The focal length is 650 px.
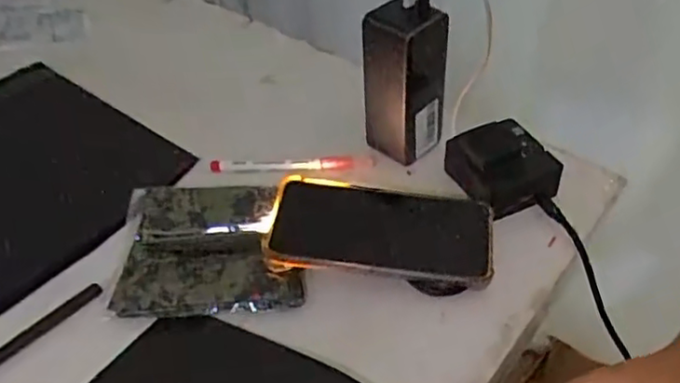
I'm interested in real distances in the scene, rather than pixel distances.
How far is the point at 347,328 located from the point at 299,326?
34 millimetres

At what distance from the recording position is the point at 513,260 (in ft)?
1.589

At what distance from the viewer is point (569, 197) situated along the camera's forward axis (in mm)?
580

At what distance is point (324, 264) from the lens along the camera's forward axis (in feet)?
1.530

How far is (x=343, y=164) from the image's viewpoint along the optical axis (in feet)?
1.863

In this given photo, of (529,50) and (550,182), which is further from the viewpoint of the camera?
(529,50)

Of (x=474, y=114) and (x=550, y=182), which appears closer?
(x=550, y=182)

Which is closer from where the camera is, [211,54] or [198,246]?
[198,246]

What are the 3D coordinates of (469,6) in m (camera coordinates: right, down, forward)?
(0.101, -0.143, 0.503)

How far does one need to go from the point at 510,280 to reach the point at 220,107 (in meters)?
0.545

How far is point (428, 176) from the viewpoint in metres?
0.573

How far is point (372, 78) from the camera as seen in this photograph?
20.60 inches

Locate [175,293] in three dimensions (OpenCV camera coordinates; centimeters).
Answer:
(-11.4, 7.2, 46.9)

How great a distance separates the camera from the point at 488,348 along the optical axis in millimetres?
438

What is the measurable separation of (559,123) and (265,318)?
1.203ft

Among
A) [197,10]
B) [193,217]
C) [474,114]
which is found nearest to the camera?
[193,217]

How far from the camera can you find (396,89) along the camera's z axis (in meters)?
0.534

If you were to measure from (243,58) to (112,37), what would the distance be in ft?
0.495

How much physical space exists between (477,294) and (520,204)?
9.9 centimetres

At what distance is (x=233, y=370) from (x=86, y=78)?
1.710 ft

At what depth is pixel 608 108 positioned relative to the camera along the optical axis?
2.139ft

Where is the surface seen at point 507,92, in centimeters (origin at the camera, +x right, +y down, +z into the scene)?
(15.7, -9.2, 59.8)

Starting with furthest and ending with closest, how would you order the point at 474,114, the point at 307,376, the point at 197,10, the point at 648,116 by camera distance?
the point at 197,10 > the point at 648,116 > the point at 474,114 > the point at 307,376
